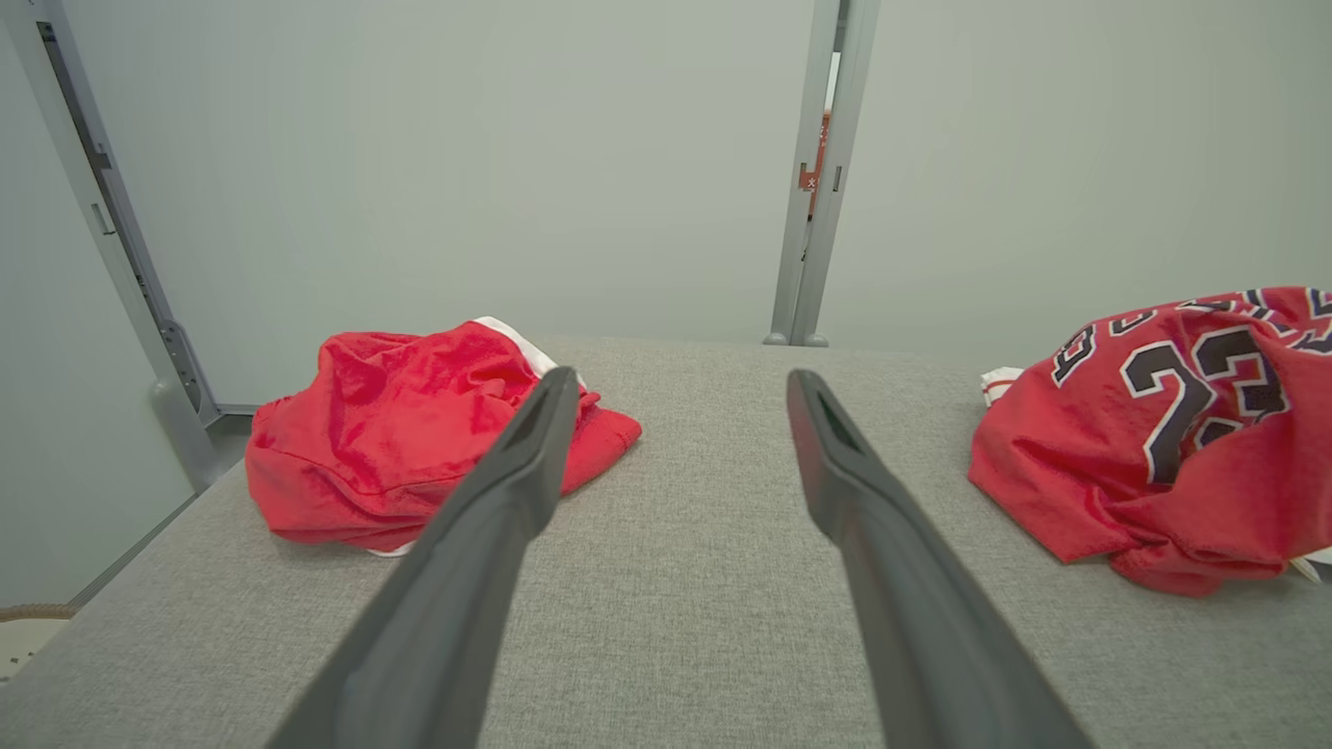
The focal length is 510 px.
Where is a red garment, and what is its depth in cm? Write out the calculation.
Pixel: (1153, 440)
Endpoints: (1150, 308), (1150, 587)
Apparent size = 587 - 308 = 279 px
Real size ~ 14.7 cm
Depth = focal length * real size / apparent size = 510 * 14.7 / 279 = 26.9 cm
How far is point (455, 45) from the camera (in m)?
0.628
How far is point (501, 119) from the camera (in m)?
0.668
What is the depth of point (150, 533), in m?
0.590
